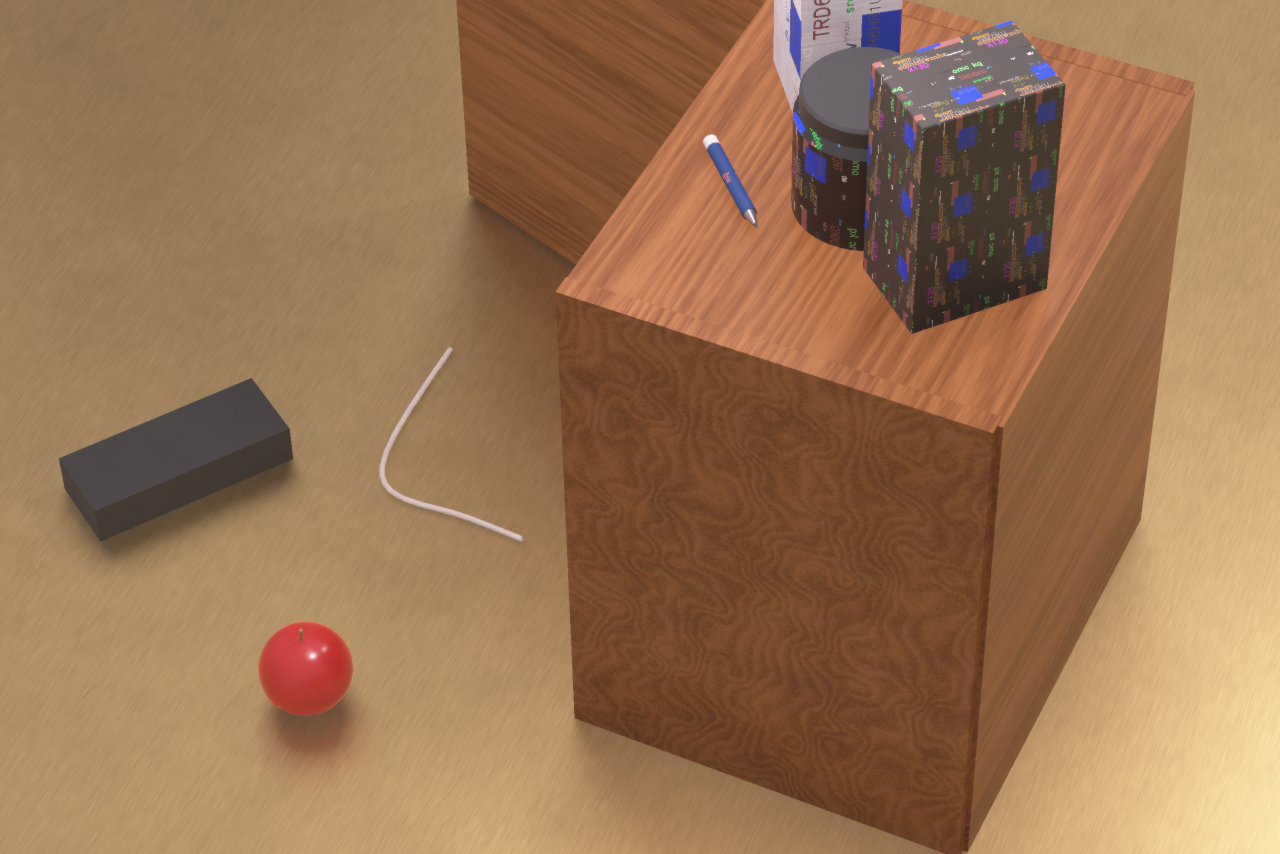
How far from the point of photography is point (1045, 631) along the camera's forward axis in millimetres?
2352

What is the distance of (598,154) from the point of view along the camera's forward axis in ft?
8.640

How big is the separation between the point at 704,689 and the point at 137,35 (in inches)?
36.20

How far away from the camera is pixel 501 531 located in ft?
8.348

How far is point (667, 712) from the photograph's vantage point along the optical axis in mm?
2373

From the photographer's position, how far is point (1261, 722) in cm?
241.4

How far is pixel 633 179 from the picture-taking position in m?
2.617

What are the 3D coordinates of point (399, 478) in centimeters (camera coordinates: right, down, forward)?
(-17.7, 3.8, 258.8)

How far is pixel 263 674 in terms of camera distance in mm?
2404

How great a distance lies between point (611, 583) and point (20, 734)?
0.438m

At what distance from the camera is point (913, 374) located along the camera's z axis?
208.3cm

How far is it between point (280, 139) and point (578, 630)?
67.0 cm

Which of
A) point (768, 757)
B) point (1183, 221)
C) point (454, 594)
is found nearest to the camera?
point (768, 757)

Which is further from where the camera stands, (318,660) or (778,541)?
(318,660)

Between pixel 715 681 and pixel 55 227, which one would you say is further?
pixel 55 227

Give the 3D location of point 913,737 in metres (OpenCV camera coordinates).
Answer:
(0.176, 0.200, 2.271)

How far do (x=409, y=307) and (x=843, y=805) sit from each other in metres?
0.590
